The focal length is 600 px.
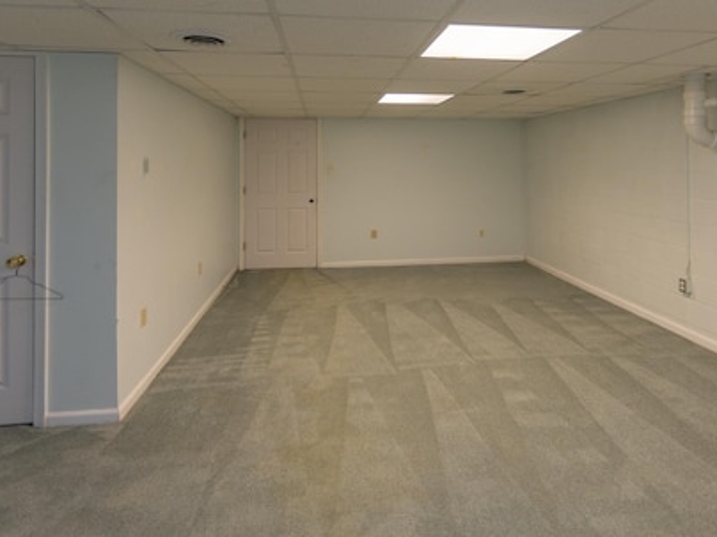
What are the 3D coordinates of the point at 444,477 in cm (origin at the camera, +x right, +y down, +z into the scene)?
(37, 89, 253)

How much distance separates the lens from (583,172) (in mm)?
6343

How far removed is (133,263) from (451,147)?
5.37m

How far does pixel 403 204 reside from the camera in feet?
26.4

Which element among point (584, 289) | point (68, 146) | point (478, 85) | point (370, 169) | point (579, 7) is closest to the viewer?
point (579, 7)

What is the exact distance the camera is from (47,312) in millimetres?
3193

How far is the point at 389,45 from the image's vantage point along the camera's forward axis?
3.01 m

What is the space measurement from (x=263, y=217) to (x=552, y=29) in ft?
18.6

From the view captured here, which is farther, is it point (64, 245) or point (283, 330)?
point (283, 330)

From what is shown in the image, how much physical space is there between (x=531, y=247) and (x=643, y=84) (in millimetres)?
3892

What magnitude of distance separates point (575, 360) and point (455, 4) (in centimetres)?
266

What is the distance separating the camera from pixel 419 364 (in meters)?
4.04

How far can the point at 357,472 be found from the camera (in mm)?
2597

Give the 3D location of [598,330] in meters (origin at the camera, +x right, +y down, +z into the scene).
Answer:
(1.96, 0.51, 4.79)

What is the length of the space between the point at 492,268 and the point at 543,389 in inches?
168

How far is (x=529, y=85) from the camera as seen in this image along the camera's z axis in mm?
4497

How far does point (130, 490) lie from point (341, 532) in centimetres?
95

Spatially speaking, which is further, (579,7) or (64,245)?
(64,245)

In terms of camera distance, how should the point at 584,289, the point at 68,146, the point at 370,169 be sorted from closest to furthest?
the point at 68,146 → the point at 584,289 → the point at 370,169

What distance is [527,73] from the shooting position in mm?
3919

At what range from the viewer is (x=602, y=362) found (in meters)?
4.00

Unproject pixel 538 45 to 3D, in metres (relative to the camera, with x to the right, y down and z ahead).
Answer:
(0.93, -1.16, 3.06)
